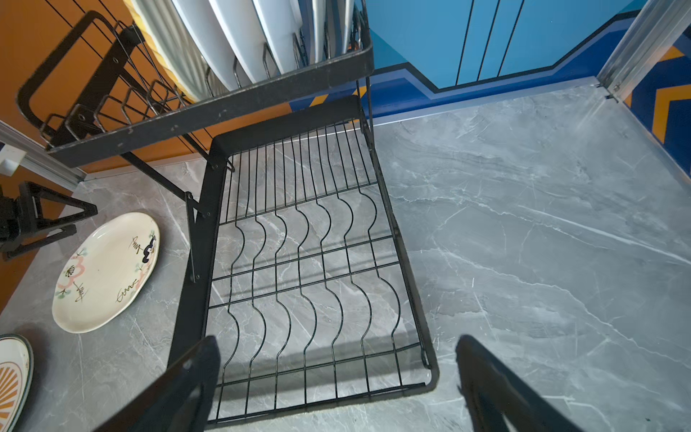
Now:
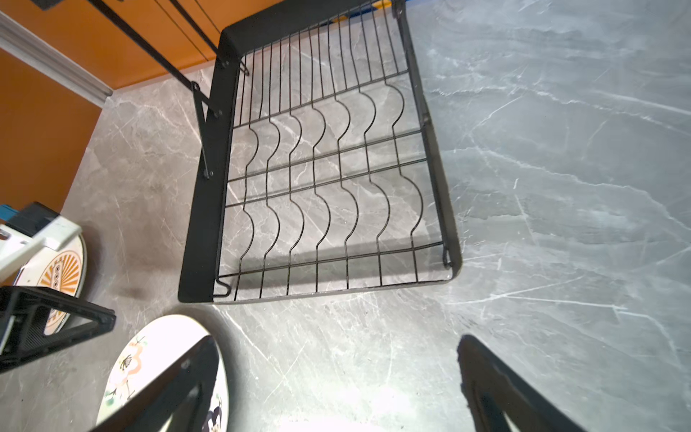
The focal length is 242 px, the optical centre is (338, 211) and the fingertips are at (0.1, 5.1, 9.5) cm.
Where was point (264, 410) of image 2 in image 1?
out of view
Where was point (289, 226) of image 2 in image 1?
[275, 326]
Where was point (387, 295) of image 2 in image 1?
[374, 400]
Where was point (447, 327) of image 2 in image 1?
[432, 430]
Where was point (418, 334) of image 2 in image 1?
out of view
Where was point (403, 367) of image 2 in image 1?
out of view
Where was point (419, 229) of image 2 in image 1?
[399, 327]
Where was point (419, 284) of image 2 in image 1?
[403, 388]
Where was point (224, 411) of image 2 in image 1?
out of view
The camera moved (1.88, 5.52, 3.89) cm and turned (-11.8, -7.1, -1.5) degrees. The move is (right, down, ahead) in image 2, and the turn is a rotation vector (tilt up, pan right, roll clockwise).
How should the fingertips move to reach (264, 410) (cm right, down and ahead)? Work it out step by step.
In image 1: out of view, so can't triangulate
Estimated depth ≈ 27.2 cm
Right of the camera ≈ -8.3 cm
Down from the camera ≈ 20.9 cm
Offset = (right, down, depth) - fingertips = (-8.3, 20.9, 27.2) - (0.1, 5.1, 9.5) = (-8.4, 15.8, 17.7) cm
Would closing now pinch that exact spot? no
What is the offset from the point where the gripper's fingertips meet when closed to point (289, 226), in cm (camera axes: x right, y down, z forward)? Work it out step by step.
In image 1: (275, 326)
Lens distortion: small, but non-square pixels can throw off triangulation
Estimated depth ≈ 33.0 cm
Right of the camera ≈ -6.5 cm
Down from the camera ≈ 1.9 cm
Offset = (right, down, depth) - fingertips = (-6.5, 1.9, 33.0) - (0.1, 5.1, 9.5) = (-6.6, -3.2, 23.5) cm
Would closing now pinch that exact spot? no
